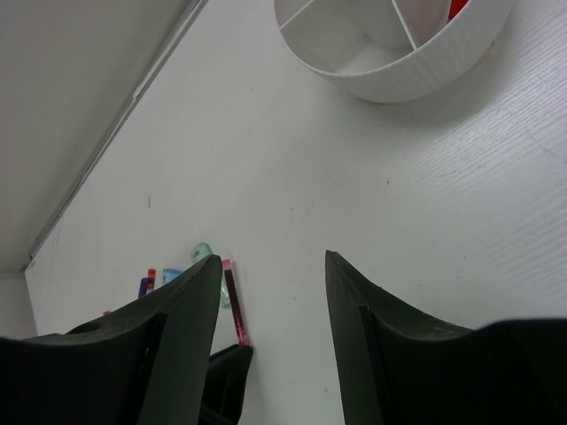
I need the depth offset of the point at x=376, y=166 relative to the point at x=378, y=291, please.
20 centimeters
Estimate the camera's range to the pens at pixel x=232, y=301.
40 centimeters
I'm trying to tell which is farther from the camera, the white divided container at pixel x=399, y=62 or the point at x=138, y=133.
the point at x=138, y=133
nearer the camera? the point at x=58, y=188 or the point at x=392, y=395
the point at x=392, y=395
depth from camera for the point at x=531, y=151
24 centimeters
